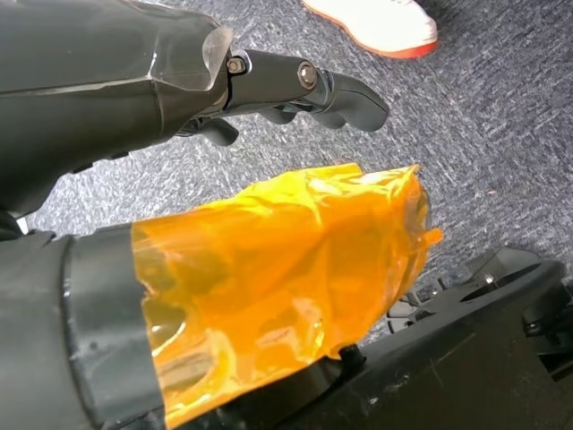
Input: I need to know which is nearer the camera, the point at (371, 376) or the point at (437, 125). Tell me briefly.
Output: The point at (371, 376).
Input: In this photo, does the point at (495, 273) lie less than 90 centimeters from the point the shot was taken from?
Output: Yes.
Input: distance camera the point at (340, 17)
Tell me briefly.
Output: About 51 centimeters from the camera.
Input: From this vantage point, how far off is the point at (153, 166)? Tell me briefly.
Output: Its depth is about 77 centimeters.
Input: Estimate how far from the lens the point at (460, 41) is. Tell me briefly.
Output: Somewhere near 47 centimeters.
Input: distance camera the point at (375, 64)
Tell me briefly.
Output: Looks like 52 centimeters.
